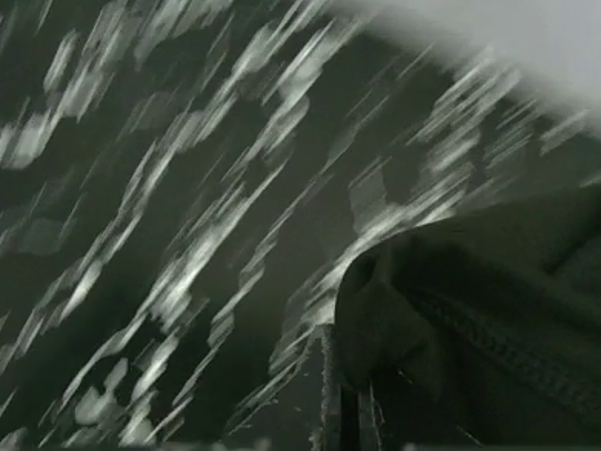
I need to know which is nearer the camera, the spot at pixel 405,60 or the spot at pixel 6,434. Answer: The spot at pixel 6,434.
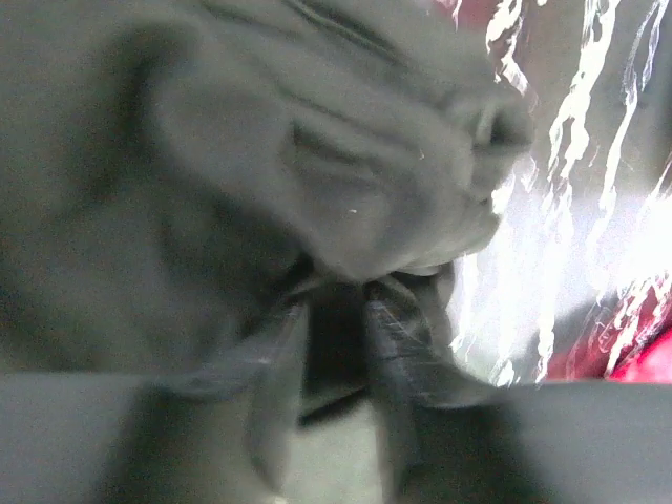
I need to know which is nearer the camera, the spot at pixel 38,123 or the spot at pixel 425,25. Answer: The spot at pixel 38,123.
